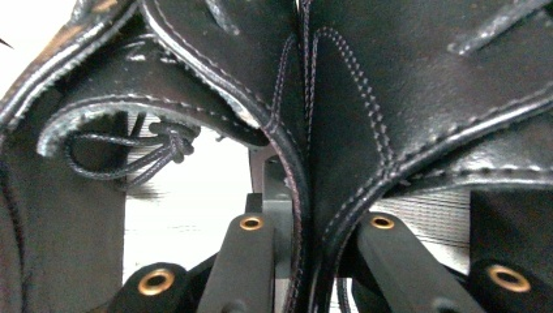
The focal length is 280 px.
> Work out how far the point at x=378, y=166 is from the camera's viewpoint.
Depth: 6 cm.
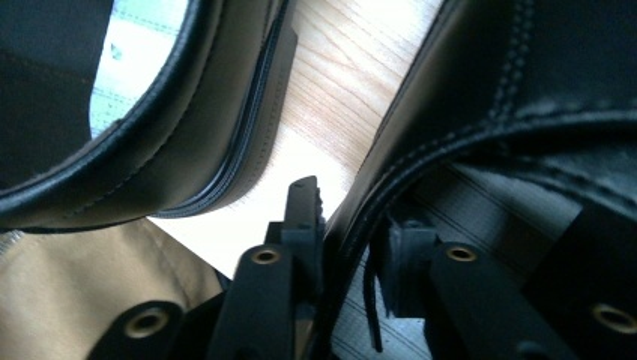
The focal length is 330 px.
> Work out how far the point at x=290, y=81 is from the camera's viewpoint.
Depth: 15 cm.
